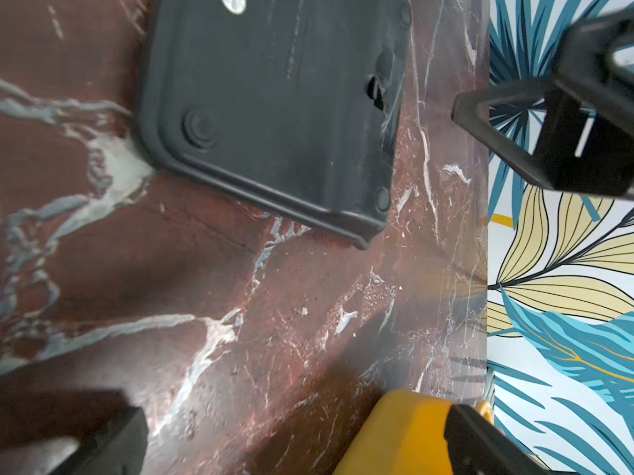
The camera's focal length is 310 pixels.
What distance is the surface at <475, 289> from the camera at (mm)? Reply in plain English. The surface at <475, 289> appears at a camera distance of 492 mm.
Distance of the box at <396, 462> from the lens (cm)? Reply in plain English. The depth of the box at <396, 462> is 17.3 cm.
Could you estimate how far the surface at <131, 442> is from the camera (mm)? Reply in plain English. The z-distance from the camera to the surface at <131, 442> is 83 mm.
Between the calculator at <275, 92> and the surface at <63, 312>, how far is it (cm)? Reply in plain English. The 3D distance between the surface at <63, 312> and the calculator at <275, 92> comes to 9.1 cm.
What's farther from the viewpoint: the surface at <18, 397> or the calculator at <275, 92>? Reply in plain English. Between the surface at <18, 397> and the calculator at <275, 92>, the greater distance from the camera belongs to the calculator at <275, 92>.
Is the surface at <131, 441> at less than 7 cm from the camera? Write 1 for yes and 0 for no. 0
